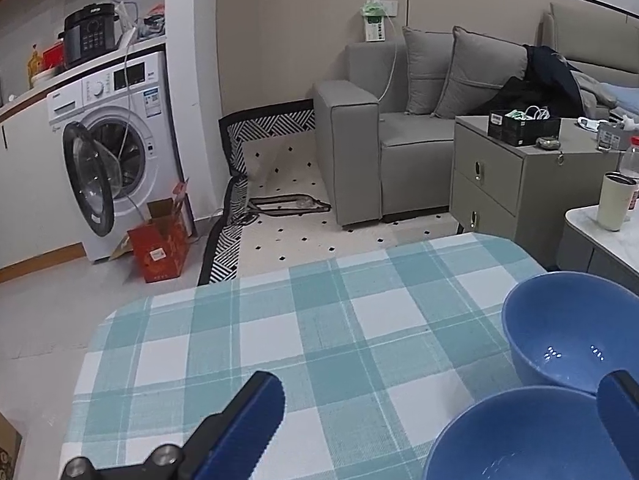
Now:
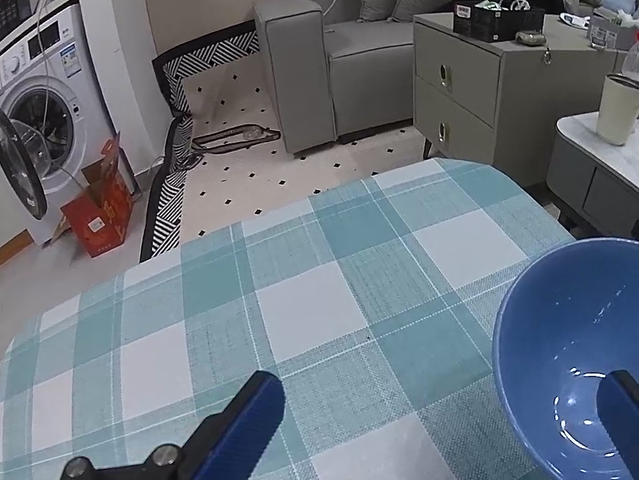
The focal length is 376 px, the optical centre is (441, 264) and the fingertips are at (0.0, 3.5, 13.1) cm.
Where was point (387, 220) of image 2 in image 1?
[423, 270]
